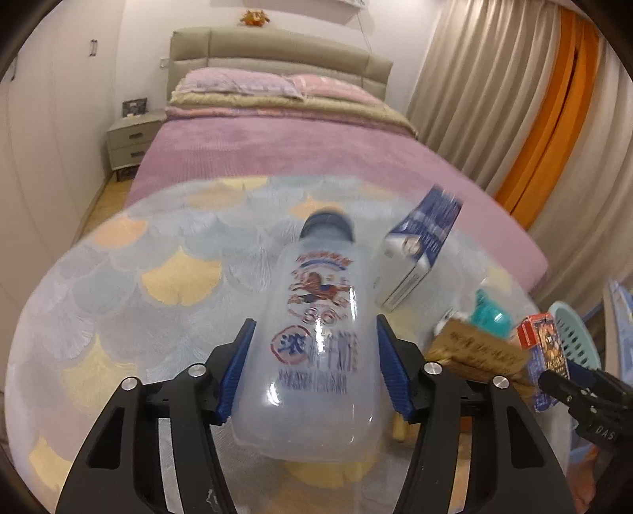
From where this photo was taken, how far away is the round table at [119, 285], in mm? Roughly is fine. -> Approx. 131 mm.
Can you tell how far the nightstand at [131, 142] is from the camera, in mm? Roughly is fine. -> Approx. 1205 mm.
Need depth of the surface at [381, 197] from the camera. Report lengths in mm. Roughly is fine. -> Approx. 289 mm.
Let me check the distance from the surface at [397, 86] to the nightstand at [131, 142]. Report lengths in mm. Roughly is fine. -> Approx. 2491 mm.
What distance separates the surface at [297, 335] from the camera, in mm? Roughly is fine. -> Approx. 92 mm.
